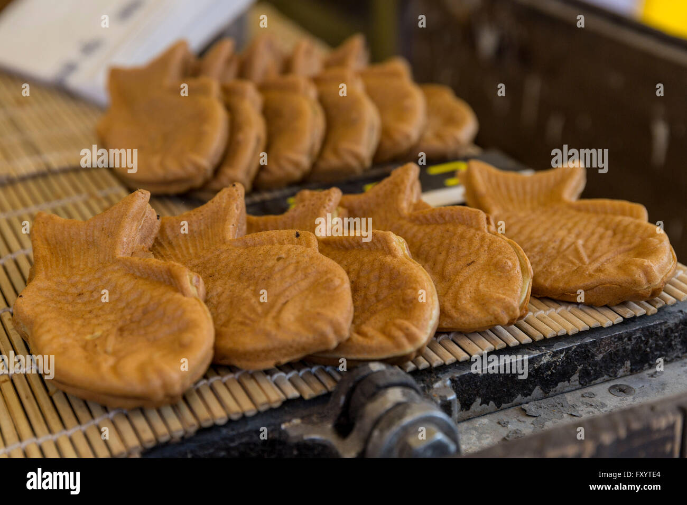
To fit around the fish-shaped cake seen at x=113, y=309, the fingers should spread 0.093 m.
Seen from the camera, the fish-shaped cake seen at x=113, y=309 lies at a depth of 0.612 m.
